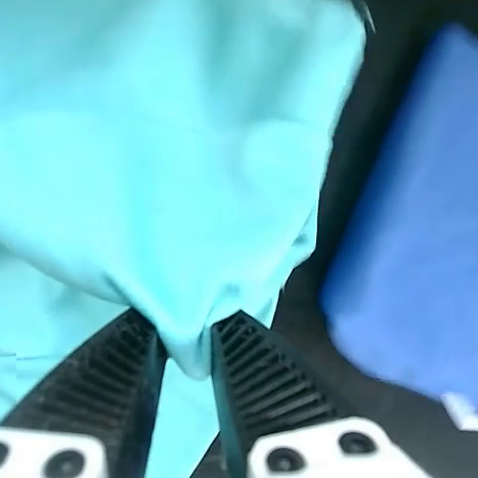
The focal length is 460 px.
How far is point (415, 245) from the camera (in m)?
0.208
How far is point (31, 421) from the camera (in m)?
0.082
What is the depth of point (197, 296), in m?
0.121
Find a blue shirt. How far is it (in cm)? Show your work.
Position in the image: (448, 244)
Endpoints: (430, 44), (430, 395)
Size in the image = 395 - 44 = 351 px
Actual size ≈ 16.1 cm
Depth = focal length * actual size / size in the image = 460 * 16.1 / 351 = 21.1 cm
